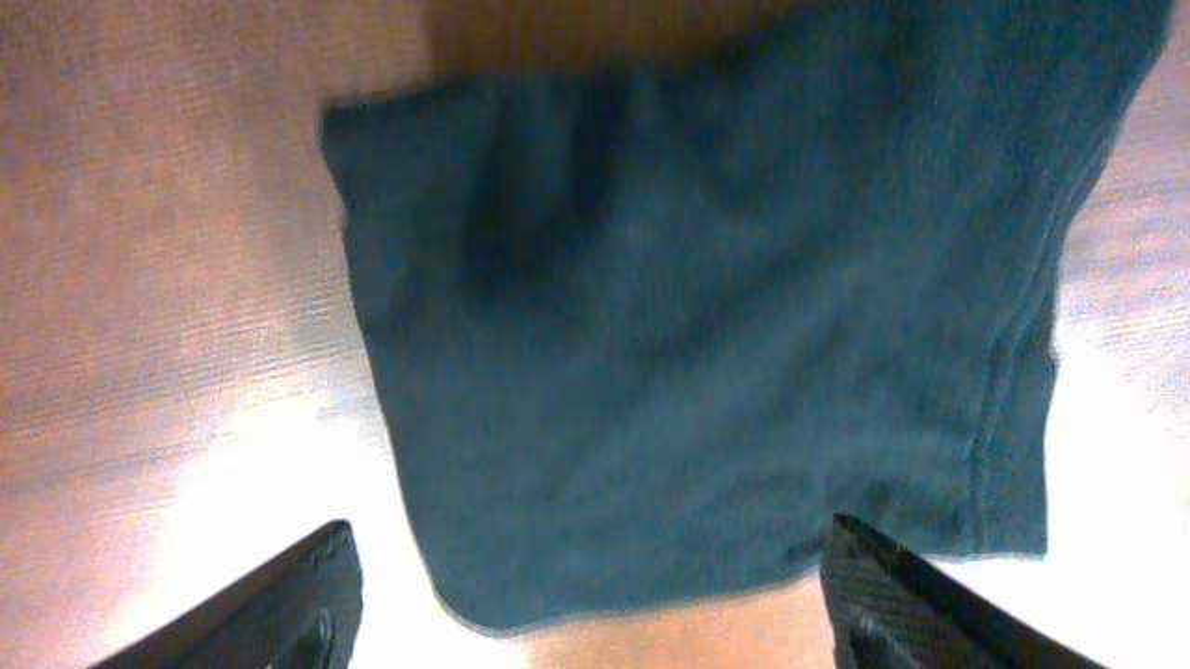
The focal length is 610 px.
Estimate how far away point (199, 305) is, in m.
0.17
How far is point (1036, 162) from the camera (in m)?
0.17
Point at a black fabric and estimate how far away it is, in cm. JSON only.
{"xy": [703, 262], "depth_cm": 17.3}
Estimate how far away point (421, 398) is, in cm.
18.4
